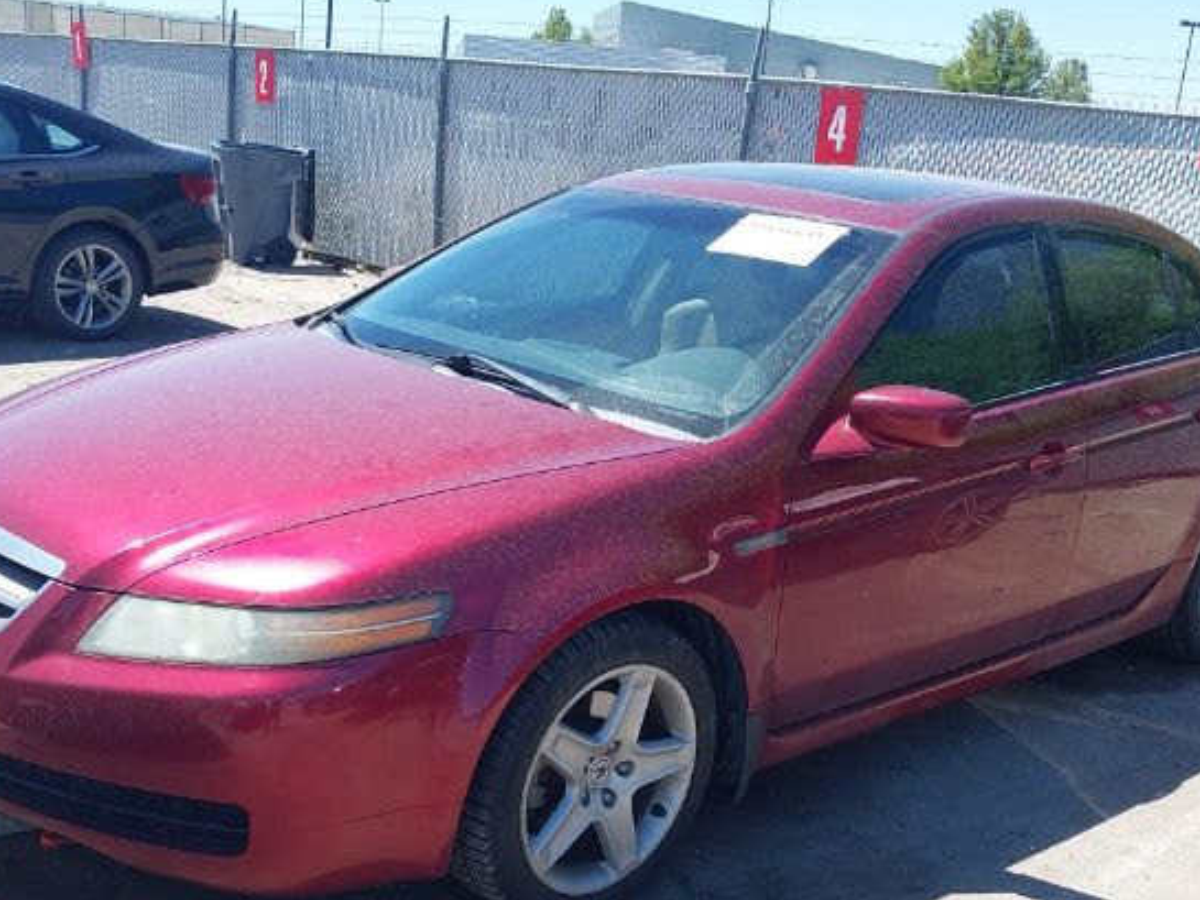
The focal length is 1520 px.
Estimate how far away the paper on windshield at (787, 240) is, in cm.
412.1
